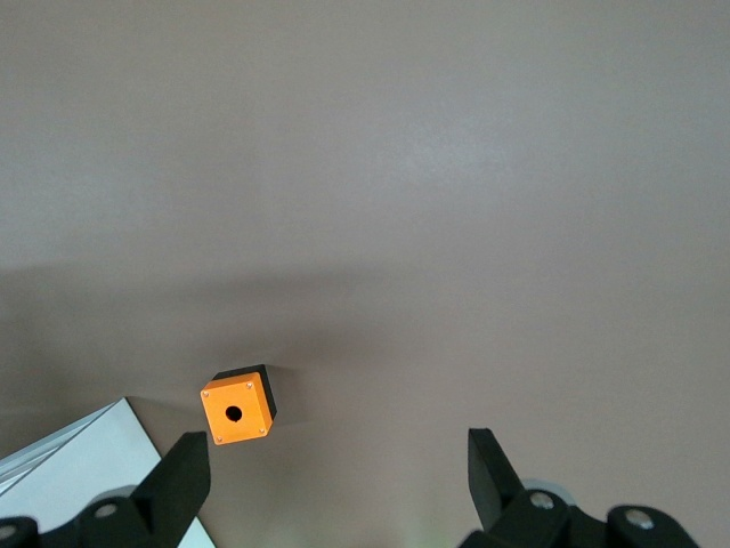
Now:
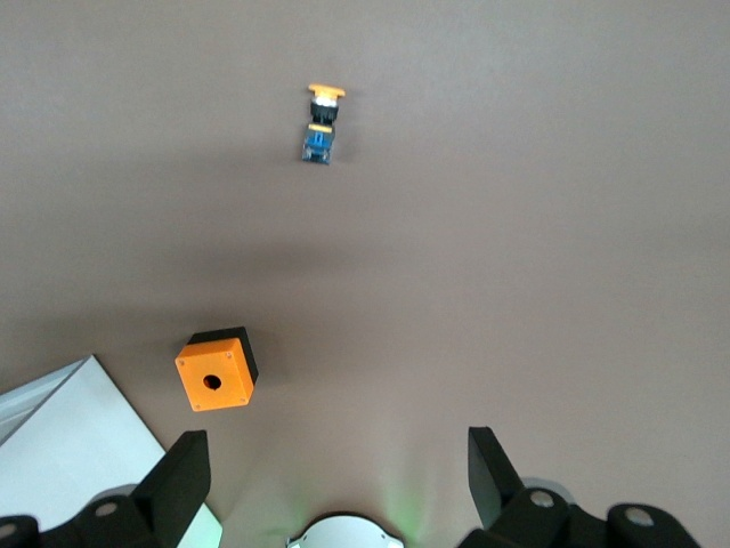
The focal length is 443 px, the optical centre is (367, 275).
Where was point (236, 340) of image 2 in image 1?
[256, 374]
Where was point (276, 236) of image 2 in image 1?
[291, 277]
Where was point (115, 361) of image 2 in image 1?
[145, 404]
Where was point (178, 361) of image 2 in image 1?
[203, 393]
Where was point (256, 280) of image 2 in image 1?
[273, 318]
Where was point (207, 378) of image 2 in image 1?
[228, 409]
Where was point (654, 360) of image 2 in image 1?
[655, 377]
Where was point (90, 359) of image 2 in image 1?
[121, 400]
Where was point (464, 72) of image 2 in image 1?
[442, 128]
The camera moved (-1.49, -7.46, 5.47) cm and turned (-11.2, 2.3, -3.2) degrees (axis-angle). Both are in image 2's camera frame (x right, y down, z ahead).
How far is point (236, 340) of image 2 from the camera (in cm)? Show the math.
Same point in image 1: (256, 374)
Lens distortion: small
Without the rotation = (256, 374) rotated by (11.2, -2.3, 3.2) degrees = (237, 280)
Disparity in y = 280 − 340 = -60 px
Pixels from centre = 280 − 275 = 5 px
Depth = (focal length × move down − pixels from centre × move ahead) / disparity = (443 × (-7.46) − 5 × 5.47) / (-60) = (-3304.78 − 27.35) / (-60) = -3332.13 / (-60) = 55.5 cm
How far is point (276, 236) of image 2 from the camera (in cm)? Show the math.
Same point in image 1: (291, 277)
Lens distortion: small
Without the rotation = (291, 277) rotated by (11.2, -2.3, 3.2) degrees = (273, 184)
Disparity in y = 184 − 236 = -52 px
Pixels from centre = 184 − 275 = -91 px
Depth = (focal length × move down − pixels from centre × move ahead) / disparity = (443 × (-7.46) − (-91) × 5.47) / (-52) = (-3304.78 − (-497.77)) / (-52) = -2807.01 / (-52) = 54.0 cm
